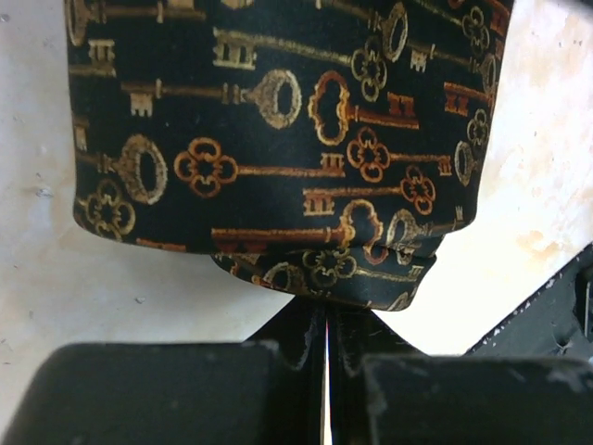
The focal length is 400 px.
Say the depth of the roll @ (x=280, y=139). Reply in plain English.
The picture puts the roll @ (x=280, y=139) at a depth of 8 centimeters.
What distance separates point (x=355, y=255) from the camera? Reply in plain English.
From the viewpoint of this photo, point (x=355, y=255) is 9 centimeters away.
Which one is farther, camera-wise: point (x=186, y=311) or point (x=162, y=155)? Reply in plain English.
Looking at point (x=186, y=311) and point (x=162, y=155), the one further back is point (x=186, y=311).
